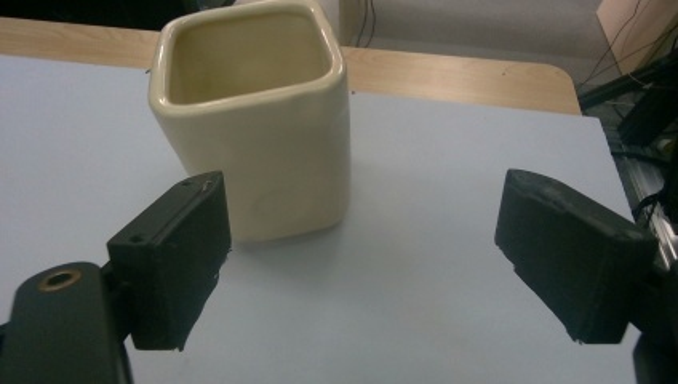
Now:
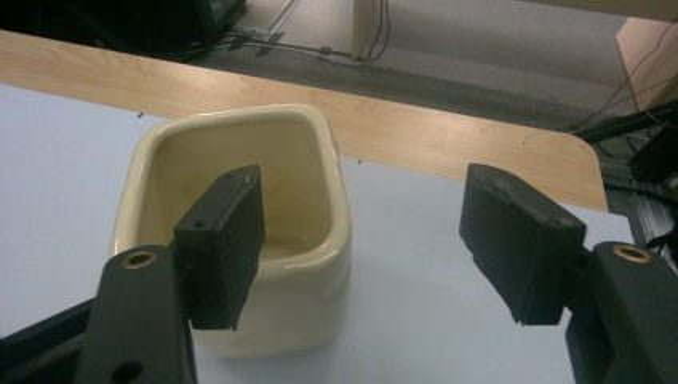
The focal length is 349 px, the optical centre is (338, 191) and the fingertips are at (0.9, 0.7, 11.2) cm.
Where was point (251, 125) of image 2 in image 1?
[259, 19]
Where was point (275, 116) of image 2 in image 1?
[280, 8]
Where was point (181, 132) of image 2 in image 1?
[198, 24]
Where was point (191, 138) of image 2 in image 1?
[206, 32]
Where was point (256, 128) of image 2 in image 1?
[263, 23]
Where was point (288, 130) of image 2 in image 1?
[291, 23]
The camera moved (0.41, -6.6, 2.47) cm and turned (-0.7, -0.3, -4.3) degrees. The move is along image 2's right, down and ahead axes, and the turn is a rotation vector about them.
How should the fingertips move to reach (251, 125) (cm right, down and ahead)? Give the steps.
Same point in image 1: (259, 19)
Lens distortion: small
Corrected for the turn = (259, 19) rotated by (0.7, 0.3, 4.3) degrees = (274, 8)
Shift in y = 8 - 125 = -117 px
Pixels from centre = 8 - 191 = -183 px
Depth = (focal length * move down - pixels from centre * move ahead) / shift = (349 * (-6.6) - (-183) * 2.47) / (-117) = (-2303.4 - (-452.01)) / (-117) = -1851.39 / (-117) = 15.8 cm
Right of the camera = (x - centre x) * depth / focal length = (251 - 338) * 15.8 / 349 = -3.9 cm
Down from the camera = (y - centre y) * depth / focal length = (125 - 191) * 15.8 / 349 = -3.0 cm
Offset = (right, down, depth) - fingertips = (-3.9, -3.0, 15.8) - (0.9, 0.7, 11.2) = (-4.8, -3.7, 4.6) cm
Is that point where the fingertips would close? no
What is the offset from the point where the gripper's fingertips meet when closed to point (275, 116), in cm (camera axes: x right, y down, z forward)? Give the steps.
Same point in image 1: (280, 8)
Lens distortion: small
Corrected for the turn = (280, 8) rotated by (0.7, 0.3, 4.3) degrees = (296, -1)
Shift in y = -1 - 116 = -117 px
Pixels from centre = -1 - 191 = -192 px
Depth = (focal length * move down - pixels from centre * move ahead) / shift = (349 * (-6.6) - (-192) * 2.47) / (-117) = (-2303.4 - (-474.24)) / (-117) = -1829.16 / (-117) = 15.6 cm
Right of the camera = (x - centre x) * depth / focal length = (275 - 338) * 15.6 / 349 = -2.8 cm
Down from the camera = (y - centre y) * depth / focal length = (116 - 191) * 15.6 / 349 = -3.4 cm
Offset = (right, down, depth) - fingertips = (-2.8, -3.4, 15.6) - (0.9, 0.7, 11.2) = (-3.7, -4.1, 4.4) cm
Is that point where the fingertips would close? no
